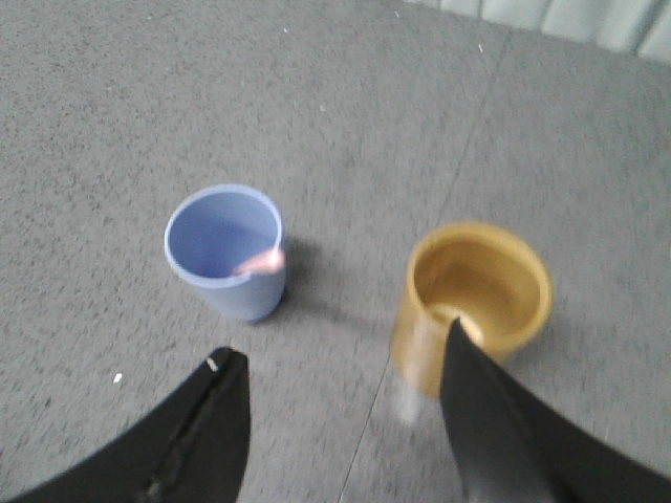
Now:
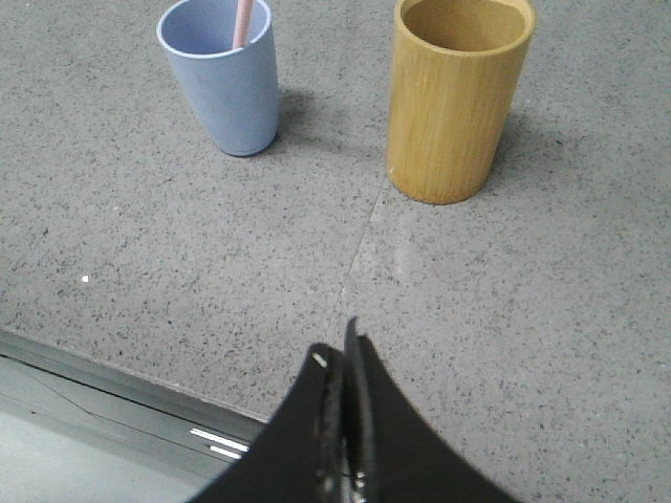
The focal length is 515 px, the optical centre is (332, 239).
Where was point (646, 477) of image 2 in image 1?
out of view
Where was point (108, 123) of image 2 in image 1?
[113, 267]
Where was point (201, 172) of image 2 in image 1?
[204, 338]
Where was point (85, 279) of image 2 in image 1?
hidden
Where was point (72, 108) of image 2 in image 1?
[78, 245]
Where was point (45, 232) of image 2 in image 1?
[48, 402]
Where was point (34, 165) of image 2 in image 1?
[37, 316]
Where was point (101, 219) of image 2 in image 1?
[102, 391]
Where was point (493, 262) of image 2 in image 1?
hidden
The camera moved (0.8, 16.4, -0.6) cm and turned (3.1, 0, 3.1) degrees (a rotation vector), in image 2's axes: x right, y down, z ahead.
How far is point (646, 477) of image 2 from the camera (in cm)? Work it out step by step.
Same point in image 1: out of view, so can't triangulate
Depth by eye ≈ 27.8 cm
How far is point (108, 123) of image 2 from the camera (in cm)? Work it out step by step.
Same point in image 1: (113, 267)
Lens distortion: small
Without the rotation = (113, 267) rotated by (-3.1, 0, -3.1) degrees = (114, 307)
Disparity in y = 307 - 123 = 184 px
Pixels from centre = 307 - 239 = 68 px
Depth = (focal length * move down - pixels from centre * move ahead) / disparity = (515 * 16.4 - 68 * (-0.6)) / 184 = (8446 - (-40.8)) / 184 = 8486.8 / 184 = 46.1 cm
